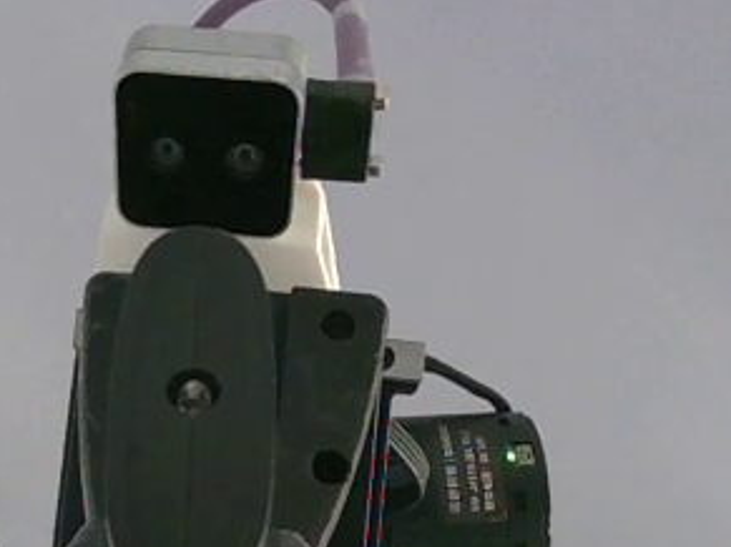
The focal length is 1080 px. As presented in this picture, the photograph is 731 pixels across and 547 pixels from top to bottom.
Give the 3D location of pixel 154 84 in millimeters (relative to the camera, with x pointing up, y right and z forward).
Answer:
(41, -47, 241)

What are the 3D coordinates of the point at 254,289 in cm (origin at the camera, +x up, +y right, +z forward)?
(-0.2, -1.0, 9.9)

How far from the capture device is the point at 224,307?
98 mm

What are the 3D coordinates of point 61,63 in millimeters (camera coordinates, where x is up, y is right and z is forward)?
(146, -213, 753)

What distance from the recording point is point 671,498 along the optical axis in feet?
2.767

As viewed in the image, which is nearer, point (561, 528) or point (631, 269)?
point (631, 269)

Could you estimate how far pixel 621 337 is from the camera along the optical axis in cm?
80.9

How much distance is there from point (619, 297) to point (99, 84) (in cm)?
39.6

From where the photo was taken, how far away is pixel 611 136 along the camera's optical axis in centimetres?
77.2

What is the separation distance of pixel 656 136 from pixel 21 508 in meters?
0.555

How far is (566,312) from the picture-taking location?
80.4 cm

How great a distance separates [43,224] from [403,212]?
0.260 meters

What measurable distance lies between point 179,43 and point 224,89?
0.017 metres

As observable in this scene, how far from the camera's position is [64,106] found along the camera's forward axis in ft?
2.495

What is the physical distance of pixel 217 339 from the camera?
3.80 inches

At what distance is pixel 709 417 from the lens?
826mm

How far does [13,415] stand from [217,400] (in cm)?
78.1

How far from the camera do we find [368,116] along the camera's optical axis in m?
0.260

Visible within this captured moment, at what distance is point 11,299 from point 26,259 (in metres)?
0.035
